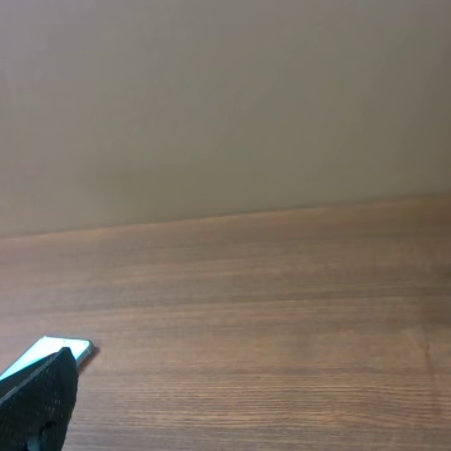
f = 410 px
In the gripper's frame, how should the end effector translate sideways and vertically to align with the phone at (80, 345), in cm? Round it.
Left: 19 cm, down: 20 cm
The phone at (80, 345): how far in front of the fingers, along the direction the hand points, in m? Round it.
0.24 m
